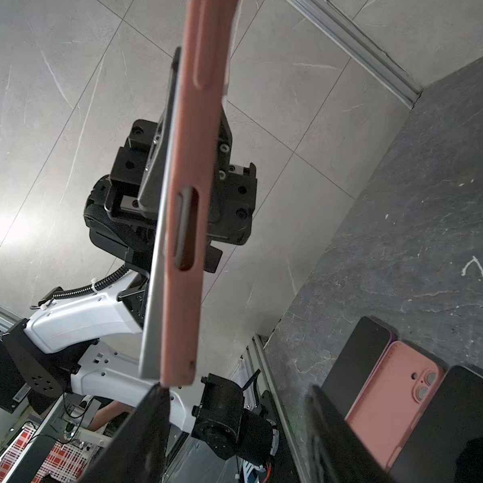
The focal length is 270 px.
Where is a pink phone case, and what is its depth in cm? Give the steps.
Position in the image: (395, 395)
Edge pixels: (363, 387), (418, 420)
Apparent size = sqrt((418 - 363)^2 + (420 - 387)^2) = 64 px
True size ≈ 7.1 cm
Depth = focal length * true size / apparent size = 270 * 7.1 / 64 = 30.0 cm
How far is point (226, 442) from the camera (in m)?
0.397
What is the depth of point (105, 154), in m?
0.669
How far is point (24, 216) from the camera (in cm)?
66.9
